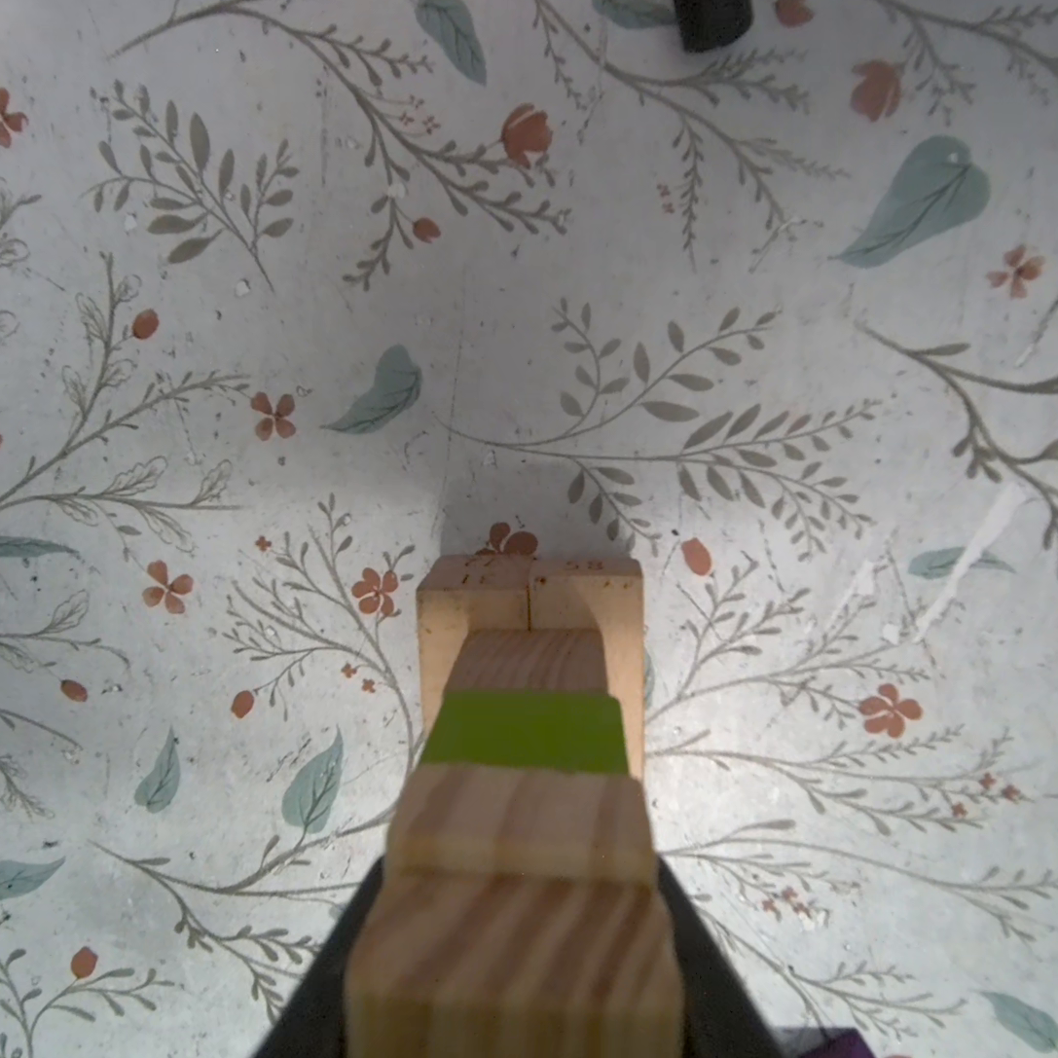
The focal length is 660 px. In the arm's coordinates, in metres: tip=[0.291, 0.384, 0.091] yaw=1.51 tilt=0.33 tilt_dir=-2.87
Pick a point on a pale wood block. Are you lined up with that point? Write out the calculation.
Pale wood block: pixel (509, 988)
Spot straight below the gripper: (550, 670)
Error right in the picture ≈ 0.003 m
Error up in the picture ≈ 0.017 m (as if seen from straight overhead; perspective puts the point's pixel below the landing spot)
Picture right, in the arm's axes = (cos(yaw), sin(yaw)) = (cos(1.51), sin(1.51)) = (0.061, 0.998)
Picture up, in the arm's axes = (-sin(yaw), cos(yaw)) = (-0.998, 0.061)
Move = error right × picture right + error up × picture up = 0.003 × (0.061, 0.998) + 0.017 × (-0.998, 0.061) = (-0.017, 0.004) m
Target = tip + move = (0.291, 0.384) + (-0.017, 0.004) = (0.274, 0.388) m
Distance to move = √((-0.017)² + 0.004²) = 0.017 m
Lined up (within 0.02 m)? 0.017 < 0.02, so yes
